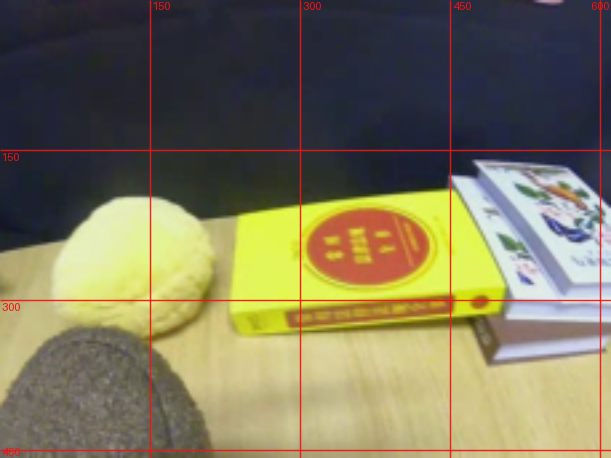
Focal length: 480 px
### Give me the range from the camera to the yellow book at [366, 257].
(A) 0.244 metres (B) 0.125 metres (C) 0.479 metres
C

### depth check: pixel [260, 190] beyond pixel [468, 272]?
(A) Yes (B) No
A

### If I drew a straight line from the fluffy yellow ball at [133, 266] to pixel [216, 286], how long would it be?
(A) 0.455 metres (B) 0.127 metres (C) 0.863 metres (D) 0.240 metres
B

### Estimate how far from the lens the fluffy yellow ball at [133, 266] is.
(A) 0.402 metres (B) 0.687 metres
A

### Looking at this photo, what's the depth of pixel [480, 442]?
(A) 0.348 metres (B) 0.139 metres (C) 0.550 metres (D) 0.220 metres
A

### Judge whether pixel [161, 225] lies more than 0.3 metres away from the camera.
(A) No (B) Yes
B

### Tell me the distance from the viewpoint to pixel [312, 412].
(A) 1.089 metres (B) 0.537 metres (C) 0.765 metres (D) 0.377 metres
D

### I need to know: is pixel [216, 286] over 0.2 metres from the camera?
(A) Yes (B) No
A

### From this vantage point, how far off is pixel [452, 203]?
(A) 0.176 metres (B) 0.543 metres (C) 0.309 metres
B

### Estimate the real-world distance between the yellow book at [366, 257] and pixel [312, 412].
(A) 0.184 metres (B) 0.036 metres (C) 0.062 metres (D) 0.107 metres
A

